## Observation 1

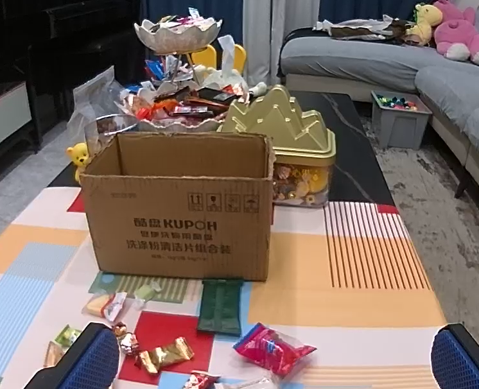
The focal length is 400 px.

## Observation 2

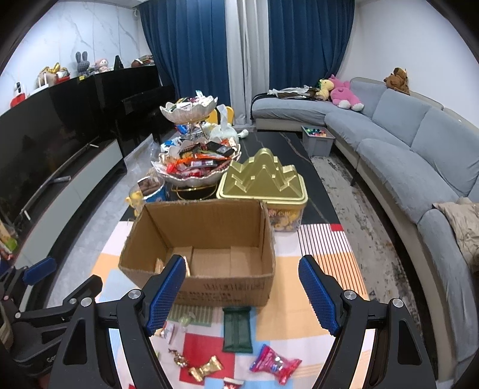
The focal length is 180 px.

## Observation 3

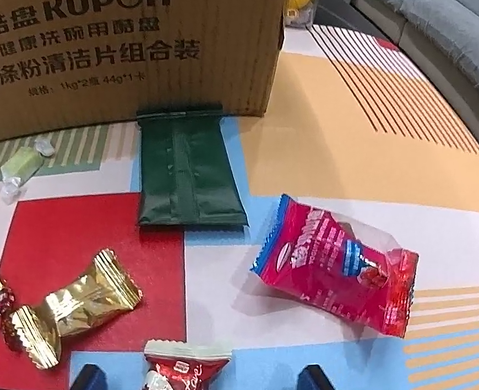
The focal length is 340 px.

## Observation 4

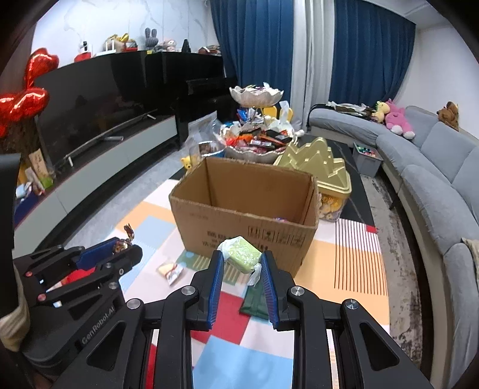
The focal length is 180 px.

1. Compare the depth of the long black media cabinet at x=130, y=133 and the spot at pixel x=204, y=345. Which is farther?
long black media cabinet at x=130, y=133
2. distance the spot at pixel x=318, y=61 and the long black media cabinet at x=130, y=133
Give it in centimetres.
243.2
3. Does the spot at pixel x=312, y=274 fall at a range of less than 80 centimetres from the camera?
yes
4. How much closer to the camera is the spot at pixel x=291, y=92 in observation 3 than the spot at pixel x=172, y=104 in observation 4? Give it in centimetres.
130.1
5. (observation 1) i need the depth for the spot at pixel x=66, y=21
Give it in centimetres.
176.5
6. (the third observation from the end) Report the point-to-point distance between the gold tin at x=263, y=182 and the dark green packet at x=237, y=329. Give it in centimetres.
29.8
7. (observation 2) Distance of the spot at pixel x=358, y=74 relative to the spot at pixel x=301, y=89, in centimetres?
116.2
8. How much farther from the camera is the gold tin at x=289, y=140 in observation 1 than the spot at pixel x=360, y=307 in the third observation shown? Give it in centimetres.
49.7
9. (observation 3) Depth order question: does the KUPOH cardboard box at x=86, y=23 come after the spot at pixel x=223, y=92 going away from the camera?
no
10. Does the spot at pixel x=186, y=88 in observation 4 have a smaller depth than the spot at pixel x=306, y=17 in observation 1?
yes
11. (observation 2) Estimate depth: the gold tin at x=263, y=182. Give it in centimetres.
39.0
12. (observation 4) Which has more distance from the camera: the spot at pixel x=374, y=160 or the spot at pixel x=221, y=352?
spot at pixel x=374, y=160
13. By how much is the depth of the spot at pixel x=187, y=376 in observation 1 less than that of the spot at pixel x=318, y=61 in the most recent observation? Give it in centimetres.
137.4
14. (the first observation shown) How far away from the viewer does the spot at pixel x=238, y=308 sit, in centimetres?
46.2
